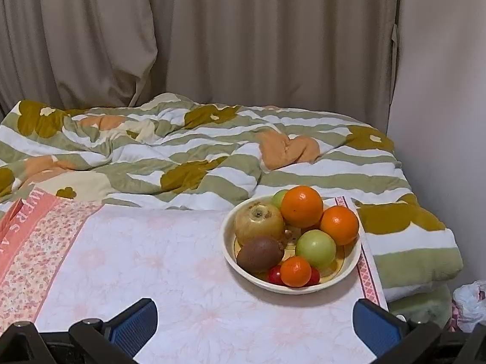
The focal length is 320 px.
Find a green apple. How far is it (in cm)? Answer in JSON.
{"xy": [315, 248], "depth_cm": 40.9}
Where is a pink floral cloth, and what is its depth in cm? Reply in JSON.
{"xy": [172, 272], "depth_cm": 43.6}
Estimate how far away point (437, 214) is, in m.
0.99
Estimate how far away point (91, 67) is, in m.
1.24
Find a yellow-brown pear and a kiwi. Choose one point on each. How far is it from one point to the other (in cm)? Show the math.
Yellow-brown pear: at (259, 221), depth ≈ 42.9 cm
Kiwi: at (260, 253), depth ≈ 40.0 cm
Gap in the image plane ≈ 4.1 cm
Depth gap = 42.9 - 40.0 = 2.9 cm
Total distance = √(gap in the image plane² + depth gap²) = √(4.1² + 2.9²) = 5.0 cm
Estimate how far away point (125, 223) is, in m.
0.51
